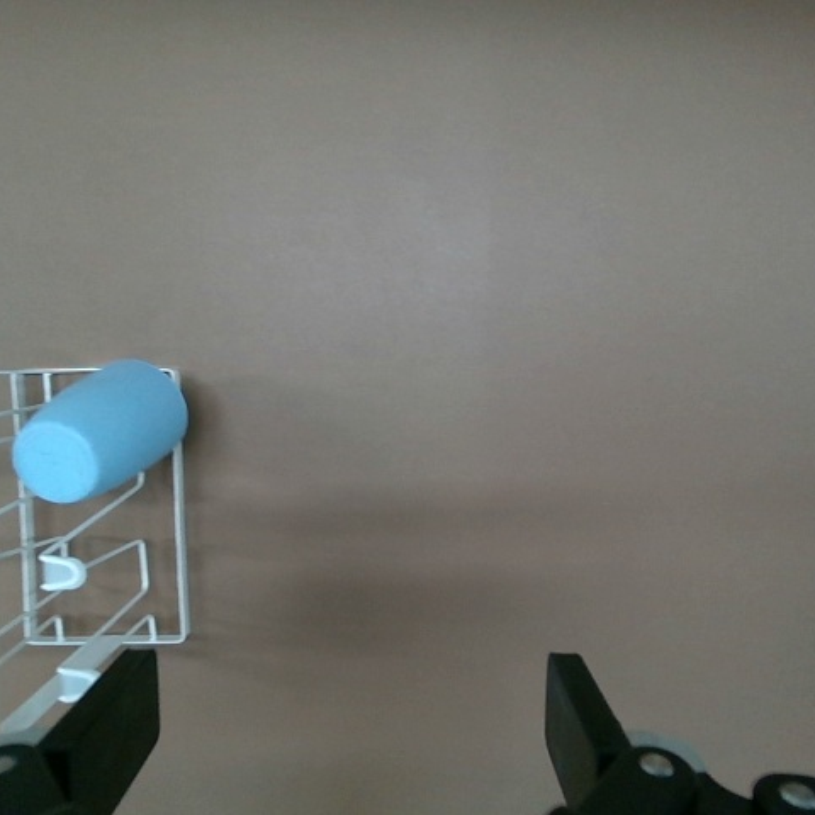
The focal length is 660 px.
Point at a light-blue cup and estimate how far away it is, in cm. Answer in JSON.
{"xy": [118, 420], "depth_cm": 41.1}
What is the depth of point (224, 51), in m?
0.51
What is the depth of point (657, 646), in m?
0.55
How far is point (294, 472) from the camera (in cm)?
53.6
